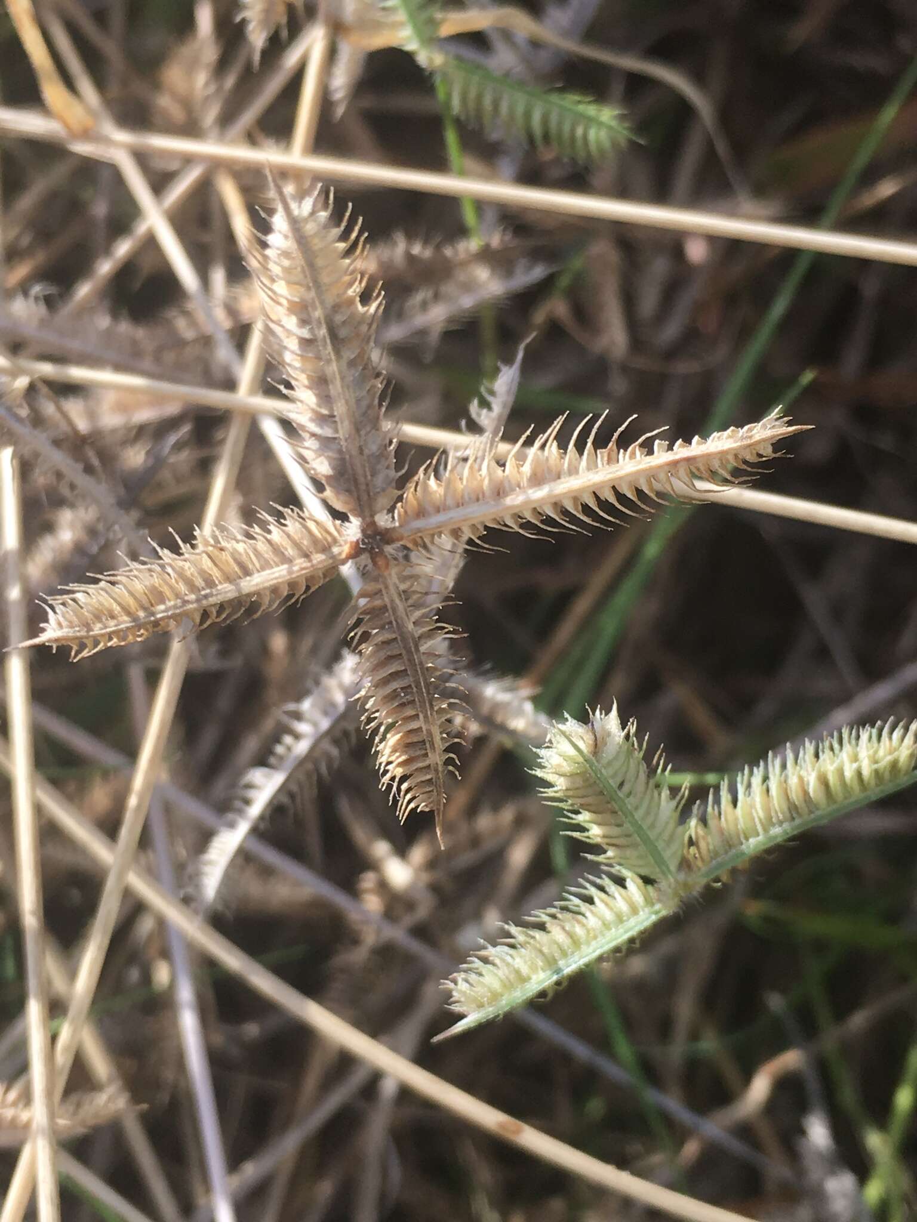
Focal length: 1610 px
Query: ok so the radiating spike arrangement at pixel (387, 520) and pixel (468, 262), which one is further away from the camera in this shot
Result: Pixel (468, 262)
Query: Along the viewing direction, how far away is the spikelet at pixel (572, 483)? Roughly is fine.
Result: Approx. 4 in
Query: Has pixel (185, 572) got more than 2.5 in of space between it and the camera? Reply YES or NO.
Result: YES
